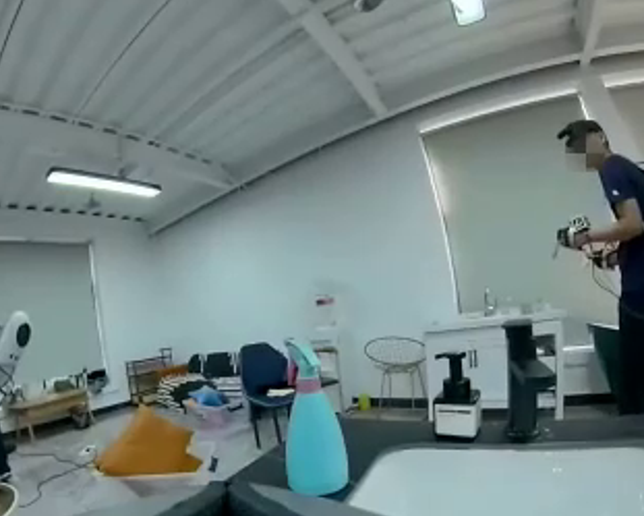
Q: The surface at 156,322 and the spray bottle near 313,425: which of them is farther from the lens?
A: surface at 156,322
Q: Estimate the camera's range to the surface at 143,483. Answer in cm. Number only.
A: 112.2
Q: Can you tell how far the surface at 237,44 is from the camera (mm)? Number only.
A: 2068
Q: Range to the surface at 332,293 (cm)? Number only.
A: 335.4
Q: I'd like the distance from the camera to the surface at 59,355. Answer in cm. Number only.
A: 300.2
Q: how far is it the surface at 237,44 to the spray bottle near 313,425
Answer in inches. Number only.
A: 98.4
